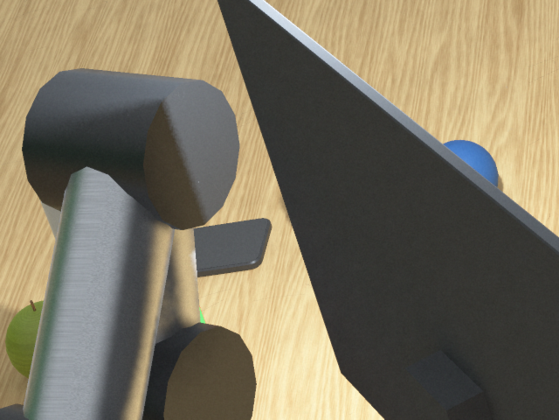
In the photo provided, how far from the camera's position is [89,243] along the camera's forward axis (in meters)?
1.59

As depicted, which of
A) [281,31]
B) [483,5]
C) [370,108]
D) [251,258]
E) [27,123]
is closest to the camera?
[370,108]

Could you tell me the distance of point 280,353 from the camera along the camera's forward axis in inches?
76.53

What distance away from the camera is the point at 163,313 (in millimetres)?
1652

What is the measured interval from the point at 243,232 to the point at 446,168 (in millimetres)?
883

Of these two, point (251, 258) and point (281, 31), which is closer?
point (281, 31)

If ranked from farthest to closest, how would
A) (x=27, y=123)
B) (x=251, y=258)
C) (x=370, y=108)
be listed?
(x=251, y=258) → (x=27, y=123) → (x=370, y=108)

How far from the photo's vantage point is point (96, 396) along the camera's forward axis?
5.085 feet

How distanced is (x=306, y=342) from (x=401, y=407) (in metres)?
0.39

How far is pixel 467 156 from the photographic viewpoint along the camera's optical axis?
78.84 inches

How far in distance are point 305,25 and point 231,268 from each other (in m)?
0.44

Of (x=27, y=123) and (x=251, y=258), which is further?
(x=251, y=258)

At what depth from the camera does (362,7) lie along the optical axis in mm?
2427

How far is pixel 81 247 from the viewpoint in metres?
1.59

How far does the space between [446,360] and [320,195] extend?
17.0 centimetres

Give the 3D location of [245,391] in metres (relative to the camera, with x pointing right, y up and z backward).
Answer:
(-0.025, -0.133, -1.703)

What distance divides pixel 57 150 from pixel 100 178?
1.74 inches

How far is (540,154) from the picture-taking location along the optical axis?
6.857 ft

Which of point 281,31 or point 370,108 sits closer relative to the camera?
point 370,108

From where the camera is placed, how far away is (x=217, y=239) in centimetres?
210.7

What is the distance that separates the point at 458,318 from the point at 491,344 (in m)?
0.04

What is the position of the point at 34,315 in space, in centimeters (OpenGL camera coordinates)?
(-20.8, -8.9, -197.5)

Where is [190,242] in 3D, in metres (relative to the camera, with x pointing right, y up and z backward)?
(-0.063, -0.023, -1.664)
